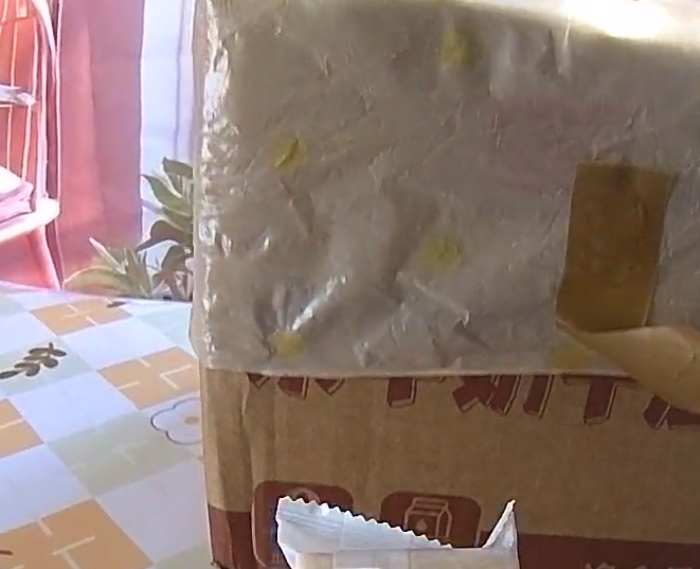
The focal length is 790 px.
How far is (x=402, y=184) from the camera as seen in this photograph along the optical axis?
224mm

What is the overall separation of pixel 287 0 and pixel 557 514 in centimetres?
19.5

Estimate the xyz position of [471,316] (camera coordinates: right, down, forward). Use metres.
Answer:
(0.037, 0.009, 0.238)

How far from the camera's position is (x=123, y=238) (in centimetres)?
93.1

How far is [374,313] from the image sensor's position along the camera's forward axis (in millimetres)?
239

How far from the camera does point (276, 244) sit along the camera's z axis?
0.763ft

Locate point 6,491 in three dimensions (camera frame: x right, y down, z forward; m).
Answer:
(-0.160, 0.088, 0.331)

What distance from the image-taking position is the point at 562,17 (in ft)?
0.66

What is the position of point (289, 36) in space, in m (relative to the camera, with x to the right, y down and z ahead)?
(-0.017, -0.069, 0.211)

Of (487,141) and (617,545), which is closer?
(487,141)

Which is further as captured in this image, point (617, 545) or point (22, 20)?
point (22, 20)

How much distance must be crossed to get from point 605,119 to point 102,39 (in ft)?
2.43

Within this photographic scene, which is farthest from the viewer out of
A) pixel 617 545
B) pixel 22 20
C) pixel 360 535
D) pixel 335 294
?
pixel 22 20

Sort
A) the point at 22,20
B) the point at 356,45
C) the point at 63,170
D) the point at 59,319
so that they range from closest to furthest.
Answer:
the point at 356,45 < the point at 59,319 < the point at 22,20 < the point at 63,170

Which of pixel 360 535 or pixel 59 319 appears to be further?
pixel 59 319

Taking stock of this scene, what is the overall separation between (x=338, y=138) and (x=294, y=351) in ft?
0.22

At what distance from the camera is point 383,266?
0.767 feet

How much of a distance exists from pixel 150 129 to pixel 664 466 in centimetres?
78.0

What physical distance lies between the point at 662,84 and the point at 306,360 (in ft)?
0.44

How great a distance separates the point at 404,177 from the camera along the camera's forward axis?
0.735 ft

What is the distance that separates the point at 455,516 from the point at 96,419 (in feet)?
0.67

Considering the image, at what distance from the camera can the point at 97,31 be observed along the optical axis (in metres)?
0.82

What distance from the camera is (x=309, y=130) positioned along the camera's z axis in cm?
22.0
